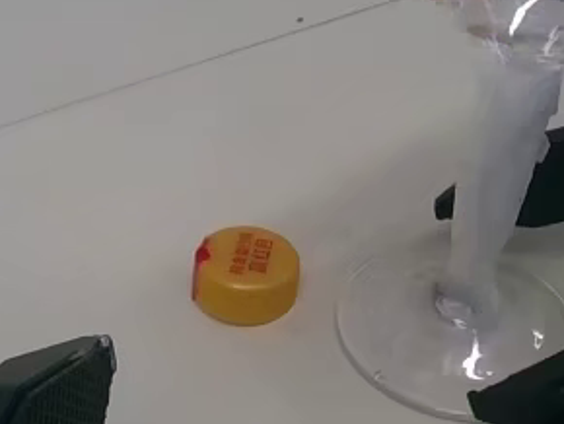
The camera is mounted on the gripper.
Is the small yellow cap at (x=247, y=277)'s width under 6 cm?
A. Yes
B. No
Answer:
A
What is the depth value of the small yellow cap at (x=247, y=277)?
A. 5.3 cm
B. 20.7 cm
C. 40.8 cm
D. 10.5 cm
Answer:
B
